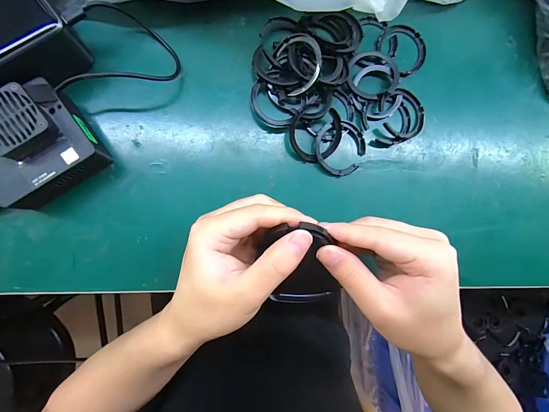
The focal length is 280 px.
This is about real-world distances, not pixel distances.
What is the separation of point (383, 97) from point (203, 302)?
0.785 feet

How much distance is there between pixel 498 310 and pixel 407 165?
0.65 metres

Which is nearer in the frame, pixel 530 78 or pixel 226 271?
pixel 226 271

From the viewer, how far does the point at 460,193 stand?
0.29 meters

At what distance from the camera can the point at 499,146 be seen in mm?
292

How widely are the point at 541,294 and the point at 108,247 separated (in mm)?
938

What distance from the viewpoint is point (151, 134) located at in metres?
0.25

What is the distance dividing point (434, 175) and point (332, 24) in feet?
0.58

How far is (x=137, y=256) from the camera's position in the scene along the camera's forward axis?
24.6cm

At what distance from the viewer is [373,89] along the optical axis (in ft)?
0.93

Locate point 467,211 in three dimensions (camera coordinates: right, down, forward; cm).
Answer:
(19.6, 0.6, 28.7)

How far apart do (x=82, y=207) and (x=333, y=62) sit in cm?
25.6

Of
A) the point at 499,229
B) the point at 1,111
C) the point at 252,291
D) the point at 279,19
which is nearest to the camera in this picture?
the point at 252,291

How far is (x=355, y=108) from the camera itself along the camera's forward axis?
0.900ft

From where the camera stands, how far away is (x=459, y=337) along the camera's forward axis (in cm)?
19.2

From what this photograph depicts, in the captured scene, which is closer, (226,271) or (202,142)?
(226,271)

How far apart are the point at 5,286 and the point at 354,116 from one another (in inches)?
13.14

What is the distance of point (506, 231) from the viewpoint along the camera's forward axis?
0.29m

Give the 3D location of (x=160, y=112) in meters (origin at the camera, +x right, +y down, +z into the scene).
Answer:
(-0.102, -0.084, 0.256)

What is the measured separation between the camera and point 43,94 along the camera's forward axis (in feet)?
0.69

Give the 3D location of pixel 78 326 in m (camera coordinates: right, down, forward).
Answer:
(-0.585, 0.358, 0.849)

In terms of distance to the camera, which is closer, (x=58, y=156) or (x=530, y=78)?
(x=58, y=156)

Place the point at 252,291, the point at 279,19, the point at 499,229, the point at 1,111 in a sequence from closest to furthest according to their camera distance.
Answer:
the point at 252,291 → the point at 1,111 → the point at 279,19 → the point at 499,229
